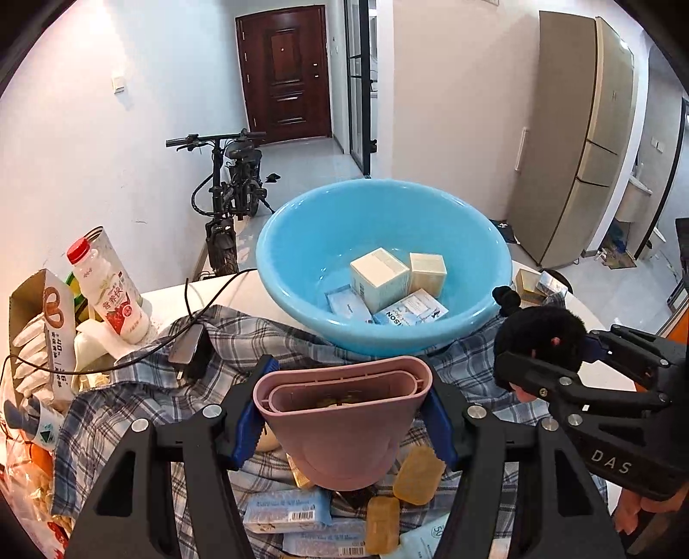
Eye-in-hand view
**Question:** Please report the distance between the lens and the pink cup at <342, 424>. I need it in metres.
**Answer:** 0.082 m.

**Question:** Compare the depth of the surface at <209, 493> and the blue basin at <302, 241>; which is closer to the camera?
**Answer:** The surface at <209, 493>.

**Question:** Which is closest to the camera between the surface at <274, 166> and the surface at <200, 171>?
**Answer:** The surface at <200, 171>.

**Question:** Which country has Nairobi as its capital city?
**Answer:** Nairobi is the capital city of Kenya.

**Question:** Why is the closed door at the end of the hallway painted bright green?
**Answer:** It is dark reddish-brown, not green.

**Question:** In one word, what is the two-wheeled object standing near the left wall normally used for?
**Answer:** Transportation

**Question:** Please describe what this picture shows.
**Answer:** The picture shows black gripper arms over a cluttered table covered with a checked cloth, with various containers and small packages on it, in a white-walled home interior.

